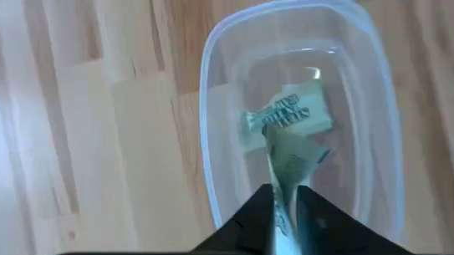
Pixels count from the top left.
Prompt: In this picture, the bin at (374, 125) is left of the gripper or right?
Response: right

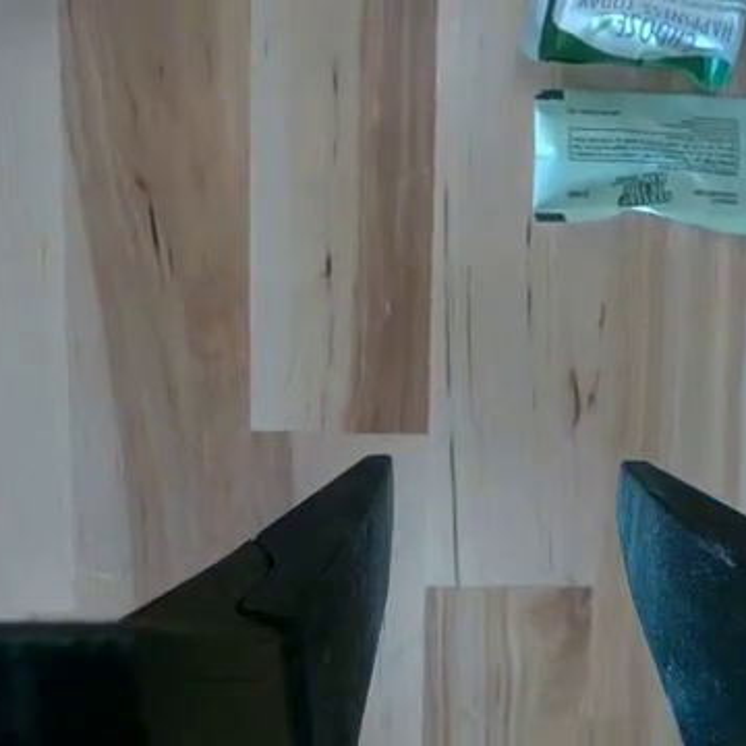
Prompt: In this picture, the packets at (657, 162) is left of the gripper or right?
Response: right

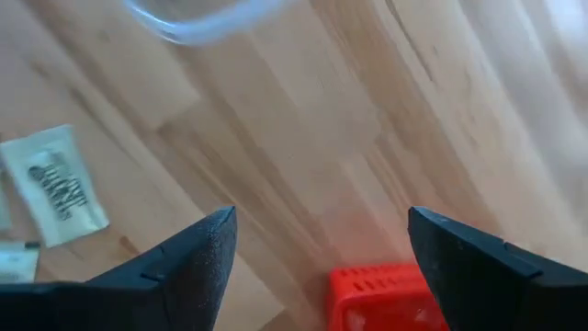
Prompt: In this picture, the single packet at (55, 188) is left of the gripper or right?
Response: left

